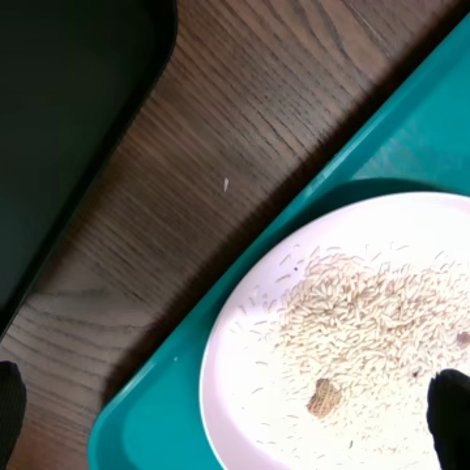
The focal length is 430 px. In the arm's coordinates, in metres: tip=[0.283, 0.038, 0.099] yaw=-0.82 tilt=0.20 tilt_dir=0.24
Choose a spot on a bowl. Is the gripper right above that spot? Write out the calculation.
Bowl: at (438, 222)
Spot straight below the gripper: (204, 243)
Offset right in the picture ~ 0.106 m
Offset up in the picture ~ 0.011 m
Picture right, in the arm's axes = (cos(yaw), sin(yaw)) = (cos(-0.82), sin(-0.82)) = (0.682, -0.731)
Picture up, in the arm's axes = (-sin(yaw), cos(yaw)) = (0.731, 0.682)
Move = offset right * picture right + offset up * picture up = 0.106 * (0.682, -0.731) + 0.011 * (0.731, 0.682) = (0.080, -0.070) m
Goal = tip + move = (0.283, 0.038) + (0.080, -0.070) = (0.363, -0.032) m
Length of the move = sqrt(0.080**2 + (-0.070)**2) = 0.106 m
Lined up (within 0.02 m)? 0.106 >= 0.02, so no
